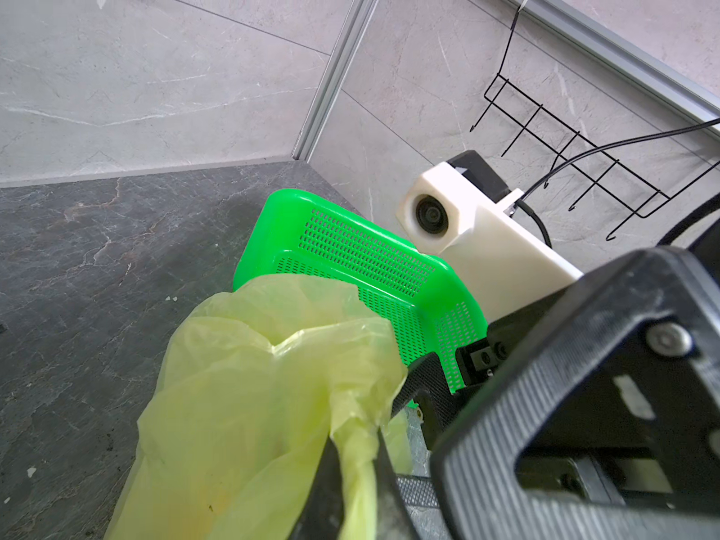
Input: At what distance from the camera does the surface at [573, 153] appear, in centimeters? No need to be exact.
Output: 53
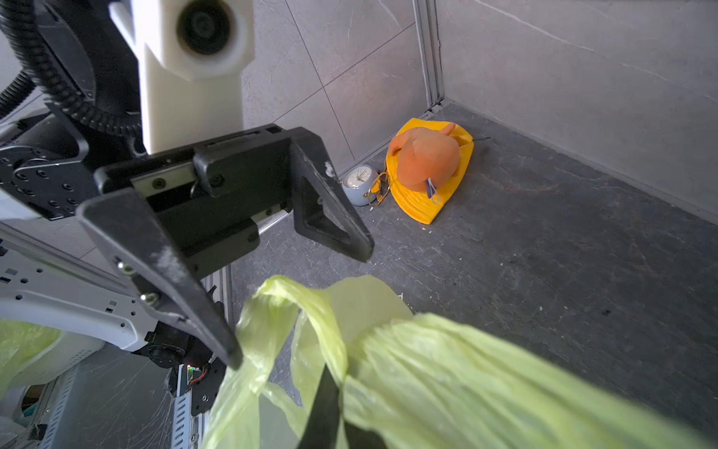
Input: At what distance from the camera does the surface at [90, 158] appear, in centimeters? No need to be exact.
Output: 17
